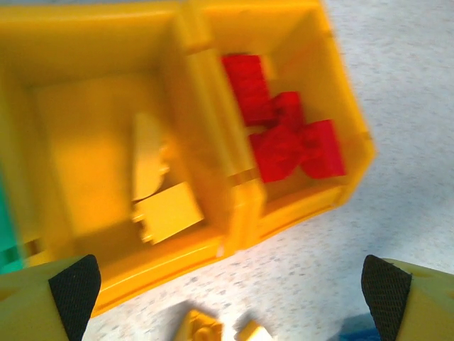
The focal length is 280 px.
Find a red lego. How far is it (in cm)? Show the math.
Location: (243, 67)
Edge pixels: (239, 54), (259, 124)
Apparent size = √((259 − 239)² + (124 − 54)²) = 73 px
True size ≈ 6.6 cm
Distance = focal length × true size / apparent size = 280 × 6.6 / 73 = 25.3 cm
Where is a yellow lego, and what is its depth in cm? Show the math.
Location: (199, 327)
Edge pixels: (180, 325), (222, 325)
Apparent size = 222 − 180 = 42 px
True size ≈ 3.4 cm
Distance = focal length × true size / apparent size = 280 × 3.4 / 42 = 22.7 cm
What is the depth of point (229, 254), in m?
0.214
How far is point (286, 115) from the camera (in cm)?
24.8
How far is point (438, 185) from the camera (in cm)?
36.2
